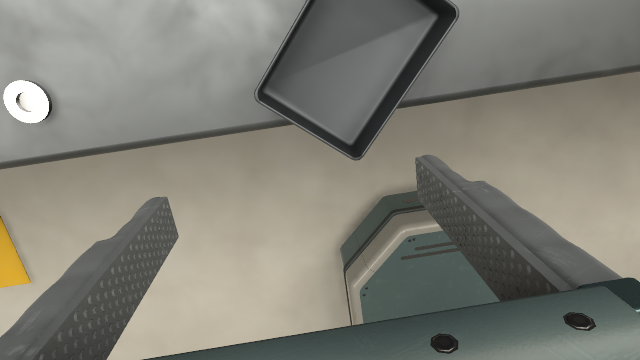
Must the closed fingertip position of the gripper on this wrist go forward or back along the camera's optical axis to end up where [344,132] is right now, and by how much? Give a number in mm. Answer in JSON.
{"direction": "forward", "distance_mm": 176}

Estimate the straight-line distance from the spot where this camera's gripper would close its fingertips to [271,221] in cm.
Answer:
110.1

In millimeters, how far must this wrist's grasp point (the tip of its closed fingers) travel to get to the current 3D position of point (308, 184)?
1050

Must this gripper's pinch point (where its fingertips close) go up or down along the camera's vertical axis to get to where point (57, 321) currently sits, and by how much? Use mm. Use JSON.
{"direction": "down", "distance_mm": 31}

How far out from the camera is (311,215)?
129.4 centimetres

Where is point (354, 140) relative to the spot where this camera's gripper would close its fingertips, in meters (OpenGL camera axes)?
(0.047, 0.048, -0.179)

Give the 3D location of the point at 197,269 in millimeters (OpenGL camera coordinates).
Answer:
(-414, -303, -1333)

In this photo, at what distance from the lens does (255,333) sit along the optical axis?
143.8cm

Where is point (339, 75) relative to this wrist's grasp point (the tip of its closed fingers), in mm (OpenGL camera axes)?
(31, 106, -158)

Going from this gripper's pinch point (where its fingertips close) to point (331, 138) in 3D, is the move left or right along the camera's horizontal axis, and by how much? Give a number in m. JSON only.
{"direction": "right", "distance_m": 0.024}

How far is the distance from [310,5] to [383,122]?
12.0 centimetres

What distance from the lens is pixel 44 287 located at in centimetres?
131.7

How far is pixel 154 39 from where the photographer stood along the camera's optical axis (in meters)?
0.348

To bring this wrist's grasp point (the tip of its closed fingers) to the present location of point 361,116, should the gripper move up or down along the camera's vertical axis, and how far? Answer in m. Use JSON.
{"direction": "up", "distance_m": 0.070}

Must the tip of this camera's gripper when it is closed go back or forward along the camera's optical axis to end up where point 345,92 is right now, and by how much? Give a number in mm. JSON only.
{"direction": "forward", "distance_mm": 163}

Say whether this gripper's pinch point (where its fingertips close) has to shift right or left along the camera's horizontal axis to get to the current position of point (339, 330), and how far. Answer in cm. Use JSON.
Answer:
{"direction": "right", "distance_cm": 1.7}

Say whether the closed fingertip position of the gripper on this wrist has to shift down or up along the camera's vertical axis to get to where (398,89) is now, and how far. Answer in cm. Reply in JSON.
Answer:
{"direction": "up", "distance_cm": 9.0}

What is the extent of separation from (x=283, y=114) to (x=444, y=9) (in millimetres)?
162

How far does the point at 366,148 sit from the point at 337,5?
12.8 cm

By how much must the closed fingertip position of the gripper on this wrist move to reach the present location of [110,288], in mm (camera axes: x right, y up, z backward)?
(-60, -29, 70)
